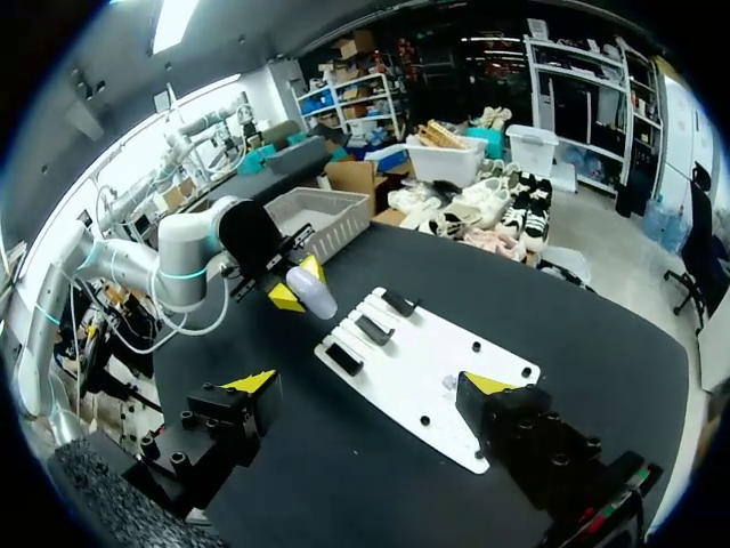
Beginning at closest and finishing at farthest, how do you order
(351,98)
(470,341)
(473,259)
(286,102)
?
(470,341), (473,259), (351,98), (286,102)

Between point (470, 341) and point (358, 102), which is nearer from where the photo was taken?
point (470, 341)

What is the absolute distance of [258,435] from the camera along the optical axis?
0.07m

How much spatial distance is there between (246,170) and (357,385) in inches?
85.55

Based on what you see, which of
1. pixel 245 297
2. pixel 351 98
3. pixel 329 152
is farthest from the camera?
pixel 351 98

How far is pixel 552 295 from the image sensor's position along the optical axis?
0.33 m

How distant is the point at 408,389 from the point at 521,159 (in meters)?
1.36

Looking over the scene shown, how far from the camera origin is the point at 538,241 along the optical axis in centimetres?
68.4

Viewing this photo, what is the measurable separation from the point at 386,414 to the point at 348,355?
0.10 metres

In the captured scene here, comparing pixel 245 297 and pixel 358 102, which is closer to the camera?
pixel 245 297

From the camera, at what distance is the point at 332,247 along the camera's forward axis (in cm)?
52.7

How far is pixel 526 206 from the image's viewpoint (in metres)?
0.77

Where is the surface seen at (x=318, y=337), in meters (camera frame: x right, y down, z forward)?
(-0.085, 0.084, 0.388)

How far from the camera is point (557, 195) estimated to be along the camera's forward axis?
183.2 centimetres

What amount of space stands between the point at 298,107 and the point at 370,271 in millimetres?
5227

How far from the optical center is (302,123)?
13.376ft

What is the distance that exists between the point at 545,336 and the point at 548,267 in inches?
44.27

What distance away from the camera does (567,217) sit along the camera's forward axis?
1573 millimetres

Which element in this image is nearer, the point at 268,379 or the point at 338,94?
the point at 268,379

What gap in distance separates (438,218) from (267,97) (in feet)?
15.81

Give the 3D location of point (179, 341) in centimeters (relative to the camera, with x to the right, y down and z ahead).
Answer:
(-49.4, 14.3, 46.9)

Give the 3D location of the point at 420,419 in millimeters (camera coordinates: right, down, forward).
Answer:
(59, 156, 247)

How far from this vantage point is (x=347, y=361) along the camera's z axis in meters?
0.32
